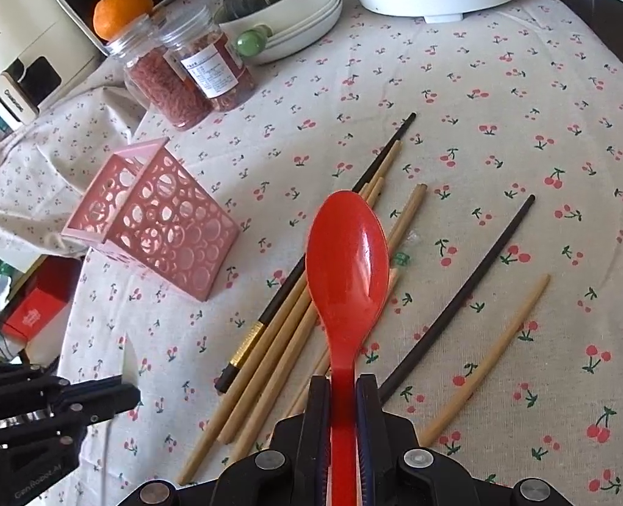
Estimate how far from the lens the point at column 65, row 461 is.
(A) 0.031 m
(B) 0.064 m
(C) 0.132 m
C
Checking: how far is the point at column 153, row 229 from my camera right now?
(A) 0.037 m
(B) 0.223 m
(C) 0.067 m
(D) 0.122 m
B
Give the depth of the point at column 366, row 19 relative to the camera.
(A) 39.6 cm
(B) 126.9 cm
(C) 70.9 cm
A
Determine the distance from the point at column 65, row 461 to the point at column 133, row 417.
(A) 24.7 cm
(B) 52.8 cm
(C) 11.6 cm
C
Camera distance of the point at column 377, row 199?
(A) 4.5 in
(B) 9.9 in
B
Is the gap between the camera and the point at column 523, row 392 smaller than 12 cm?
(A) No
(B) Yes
A
